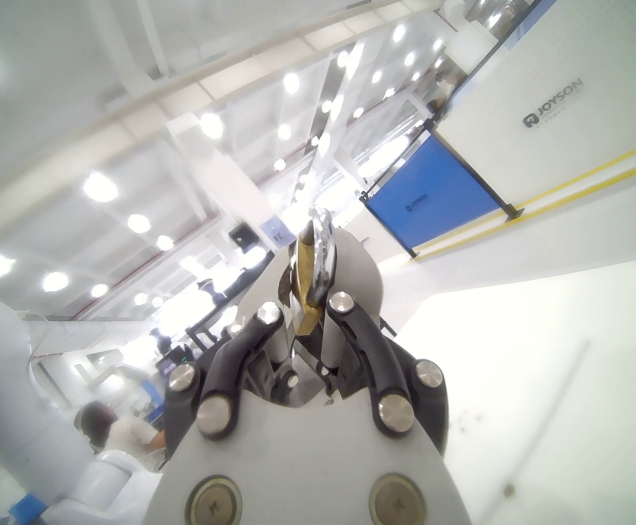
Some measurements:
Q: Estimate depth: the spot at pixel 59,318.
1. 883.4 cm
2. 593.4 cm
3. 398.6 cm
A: 3
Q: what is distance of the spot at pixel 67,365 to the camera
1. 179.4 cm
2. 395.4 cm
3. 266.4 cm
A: 2
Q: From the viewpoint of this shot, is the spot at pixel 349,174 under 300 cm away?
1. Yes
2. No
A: 2
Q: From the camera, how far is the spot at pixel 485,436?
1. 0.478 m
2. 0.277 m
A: 2
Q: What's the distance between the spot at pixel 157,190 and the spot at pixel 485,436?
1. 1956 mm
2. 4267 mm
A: 2
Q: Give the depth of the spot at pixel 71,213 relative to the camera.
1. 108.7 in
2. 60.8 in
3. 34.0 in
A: 1
